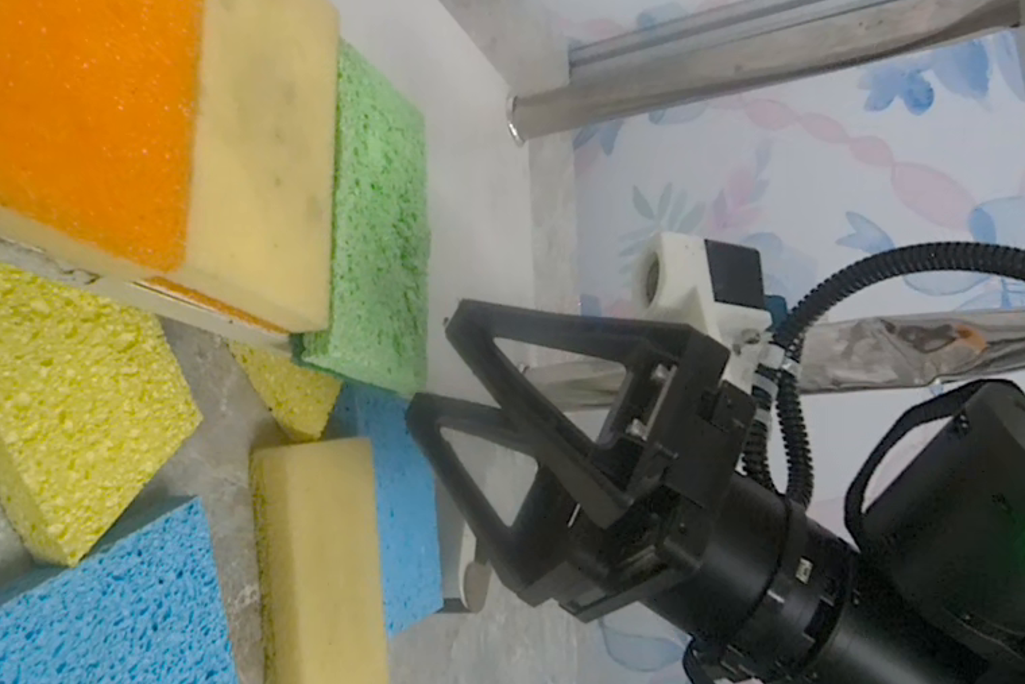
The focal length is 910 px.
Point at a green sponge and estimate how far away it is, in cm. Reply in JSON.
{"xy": [366, 344], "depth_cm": 32.7}
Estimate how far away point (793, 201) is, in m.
0.86
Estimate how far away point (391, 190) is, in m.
0.35
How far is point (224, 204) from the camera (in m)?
0.26
